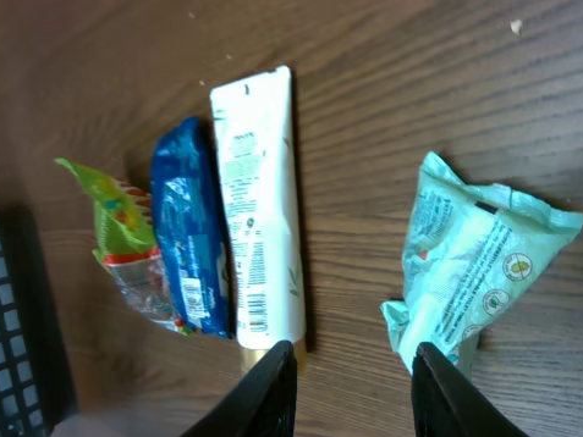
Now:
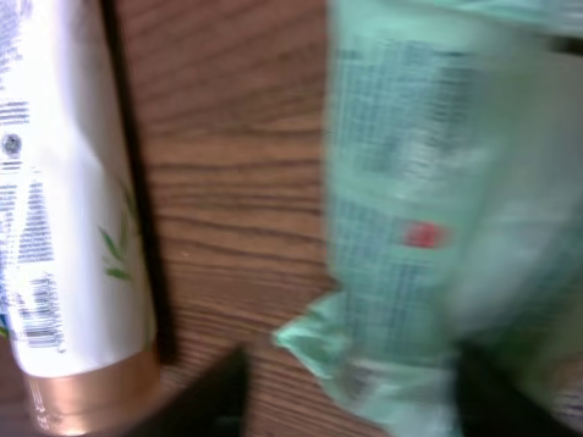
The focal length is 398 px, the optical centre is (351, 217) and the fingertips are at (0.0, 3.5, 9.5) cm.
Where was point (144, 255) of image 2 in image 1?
[303, 283]
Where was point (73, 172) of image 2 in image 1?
[279, 237]
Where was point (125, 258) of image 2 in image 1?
[297, 284]
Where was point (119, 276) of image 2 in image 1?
[295, 294]
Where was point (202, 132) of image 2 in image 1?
[345, 215]
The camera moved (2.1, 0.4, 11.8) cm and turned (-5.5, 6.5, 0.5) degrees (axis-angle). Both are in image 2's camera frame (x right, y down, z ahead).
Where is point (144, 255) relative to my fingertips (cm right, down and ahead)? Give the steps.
Match in image 1: (303, 283)
Lens distortion: small
Corrected for the turn = (303, 283) rotated by (5.5, -6.5, -0.5) degrees = (258, 246)
Disparity in x = 258 - 144 = 114 px
Pixels from centre = 258 - 351 = -93 px
Depth = (focal length · move right - pixels from centre · move ahead) / disparity = (398 · 2.1 - (-93) · 11.8) / 114 = (835.8 - (-1097.4)) / 114 = 1933.2 / 114 = 17.0 cm
Right of the camera = (x - centre x) · depth / focal length = (144 - 351) · 17.0 / 398 = -8.8 cm
Down from the camera = (y - centre y) · depth / focal length = (255 - 217) · 17.0 / 398 = 1.6 cm
Offset = (right, down, depth) - fingertips = (-8.8, 1.6, 17.0) - (0.0, 3.5, 9.5) = (-8.8, -1.9, 7.5) cm
Between the fingers? no
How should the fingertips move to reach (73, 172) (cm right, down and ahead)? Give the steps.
Match in image 1: (279, 237)
Lens distortion: small
Corrected for the turn = (279, 237) rotated by (5.5, -6.5, -0.5) degrees = (231, 200)
Disparity in x = 231 - 73 = 158 px
Pixels from centre = 231 - 351 = -120 px
Depth = (focal length · move right - pixels from centre · move ahead) / disparity = (398 · 2.1 - (-120) · 11.8) / 158 = (835.8 - (-1416)) / 158 = 2251.8 / 158 = 14.3 cm
Right of the camera = (x - centre x) · depth / focal length = (73 - 351) · 14.3 / 398 = -10.0 cm
Down from the camera = (y - centre y) · depth / focal length = (172 - 217) · 14.3 / 398 = -1.6 cm
Offset = (right, down, depth) - fingertips = (-10.0, -1.6, 14.3) - (0.0, 3.5, 9.5) = (-10.0, -5.1, 4.8) cm
Between the fingers? no
